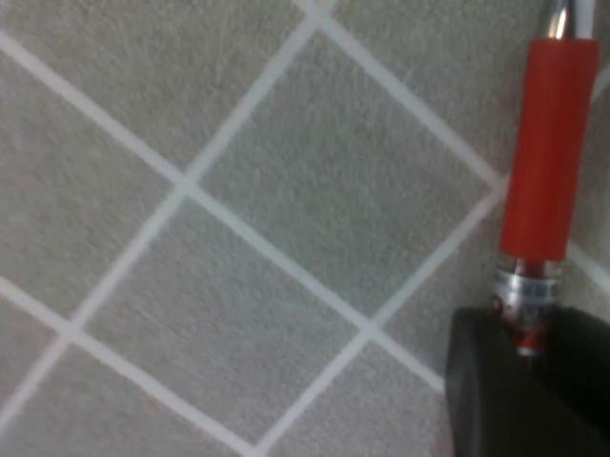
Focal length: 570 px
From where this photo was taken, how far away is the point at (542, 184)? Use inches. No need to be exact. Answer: Roughly 4in
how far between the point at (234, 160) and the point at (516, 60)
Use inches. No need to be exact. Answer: Roughly 2in
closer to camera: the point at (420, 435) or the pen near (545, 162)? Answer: The pen near (545, 162)
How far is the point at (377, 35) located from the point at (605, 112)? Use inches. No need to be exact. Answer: Roughly 2in
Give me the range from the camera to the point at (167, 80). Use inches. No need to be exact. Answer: Roughly 4in
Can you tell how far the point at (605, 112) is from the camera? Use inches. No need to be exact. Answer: Roughly 5in
